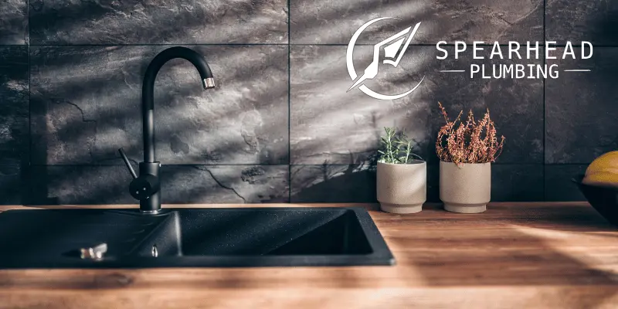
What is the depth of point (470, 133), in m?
1.38
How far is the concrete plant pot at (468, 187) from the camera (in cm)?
131.7
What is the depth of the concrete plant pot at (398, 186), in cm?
131.0
